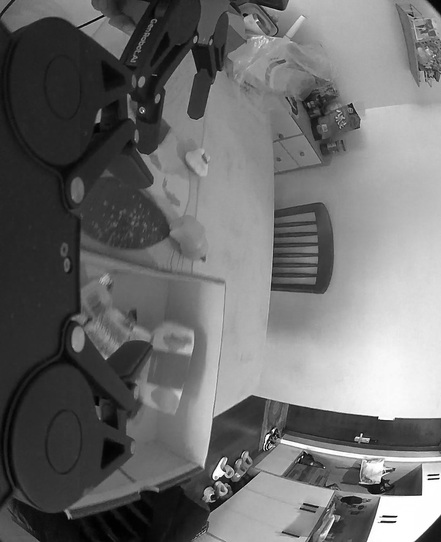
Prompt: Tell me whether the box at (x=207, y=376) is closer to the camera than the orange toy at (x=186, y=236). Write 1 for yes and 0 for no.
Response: 1

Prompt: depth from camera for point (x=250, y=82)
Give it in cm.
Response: 55.5 centimetres or so.

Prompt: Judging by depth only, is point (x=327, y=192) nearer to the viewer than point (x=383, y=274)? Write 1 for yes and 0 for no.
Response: 0

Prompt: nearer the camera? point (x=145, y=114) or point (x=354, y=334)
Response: It's point (x=145, y=114).

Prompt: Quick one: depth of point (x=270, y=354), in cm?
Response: Looks like 126.1 centimetres.

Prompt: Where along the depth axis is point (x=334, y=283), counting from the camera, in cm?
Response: Depth: 110.1 centimetres.

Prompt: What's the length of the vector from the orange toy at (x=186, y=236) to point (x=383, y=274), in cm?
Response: My estimate is 101.6 centimetres.

